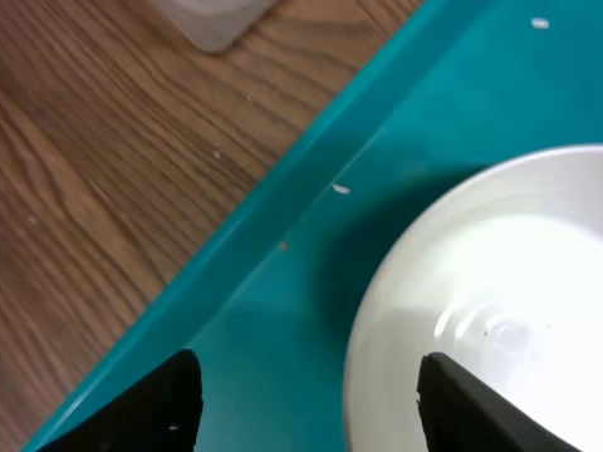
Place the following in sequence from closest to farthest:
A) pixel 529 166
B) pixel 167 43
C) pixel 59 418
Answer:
pixel 529 166 < pixel 59 418 < pixel 167 43

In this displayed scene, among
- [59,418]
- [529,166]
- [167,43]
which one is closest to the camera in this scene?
[529,166]

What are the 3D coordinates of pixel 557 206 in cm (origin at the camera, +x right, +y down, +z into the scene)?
(7.5, -0.6, 11.7)

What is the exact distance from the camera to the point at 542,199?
116mm

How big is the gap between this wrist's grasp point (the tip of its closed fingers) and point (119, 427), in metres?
0.04

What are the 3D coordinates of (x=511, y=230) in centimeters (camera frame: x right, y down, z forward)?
(6.4, 0.1, 12.2)

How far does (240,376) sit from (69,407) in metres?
0.06

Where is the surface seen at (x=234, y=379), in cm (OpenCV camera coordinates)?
(-2.4, 5.5, 14.6)

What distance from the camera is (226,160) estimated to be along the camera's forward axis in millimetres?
154

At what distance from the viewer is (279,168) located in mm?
136

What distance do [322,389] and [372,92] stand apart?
0.10 meters

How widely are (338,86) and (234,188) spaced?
55mm

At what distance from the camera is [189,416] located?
8.9cm

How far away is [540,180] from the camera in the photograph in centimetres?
11.0

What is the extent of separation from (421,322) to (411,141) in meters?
0.06

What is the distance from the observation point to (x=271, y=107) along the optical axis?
15.4cm

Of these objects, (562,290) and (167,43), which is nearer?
(562,290)

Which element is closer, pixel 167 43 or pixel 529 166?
pixel 529 166

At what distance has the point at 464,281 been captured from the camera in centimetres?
12.7

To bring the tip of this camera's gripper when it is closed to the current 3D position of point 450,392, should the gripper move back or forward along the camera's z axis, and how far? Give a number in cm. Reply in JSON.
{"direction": "back", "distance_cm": 2.0}

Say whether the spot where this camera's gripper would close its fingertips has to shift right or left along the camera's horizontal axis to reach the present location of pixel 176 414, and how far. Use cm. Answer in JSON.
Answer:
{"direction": "left", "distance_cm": 2.6}

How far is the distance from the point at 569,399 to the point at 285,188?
0.380ft

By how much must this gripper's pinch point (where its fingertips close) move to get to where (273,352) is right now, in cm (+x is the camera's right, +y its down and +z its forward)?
(-1.2, 1.1, 5.1)

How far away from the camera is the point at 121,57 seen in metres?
0.16

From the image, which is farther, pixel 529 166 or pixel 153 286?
pixel 153 286

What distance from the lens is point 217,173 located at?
6.04 inches

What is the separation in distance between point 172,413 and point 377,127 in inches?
4.40
